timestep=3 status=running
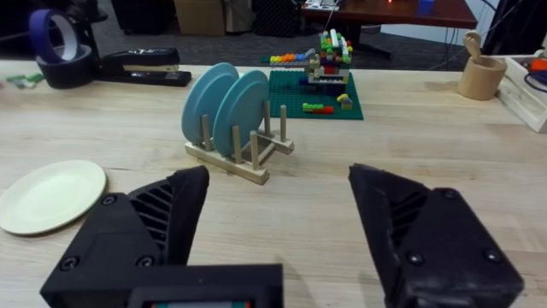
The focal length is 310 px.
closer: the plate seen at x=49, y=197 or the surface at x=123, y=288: surface at x=123, y=288
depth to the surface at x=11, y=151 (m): 0.443
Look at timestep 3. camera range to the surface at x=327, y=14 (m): 1.259
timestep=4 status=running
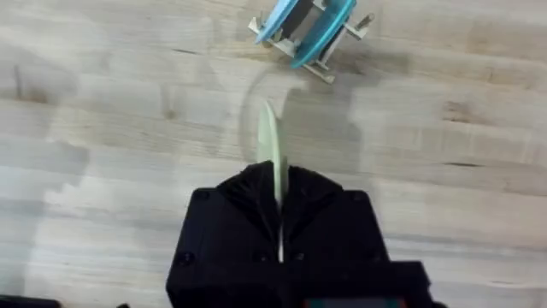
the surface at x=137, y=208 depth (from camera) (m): 0.441
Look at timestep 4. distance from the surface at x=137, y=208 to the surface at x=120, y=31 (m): 0.238
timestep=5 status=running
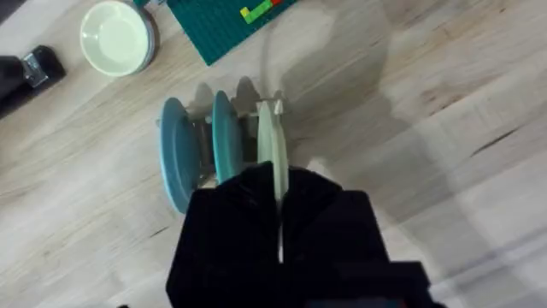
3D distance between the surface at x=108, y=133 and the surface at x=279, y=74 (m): 0.224
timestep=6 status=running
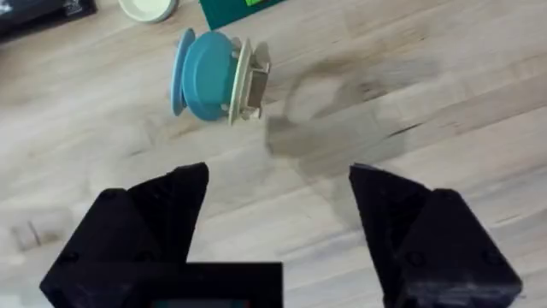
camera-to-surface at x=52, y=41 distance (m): 0.490
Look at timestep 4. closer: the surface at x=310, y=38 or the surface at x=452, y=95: surface at x=310, y=38
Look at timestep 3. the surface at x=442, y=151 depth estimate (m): 0.435
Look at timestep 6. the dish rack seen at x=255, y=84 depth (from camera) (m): 0.465
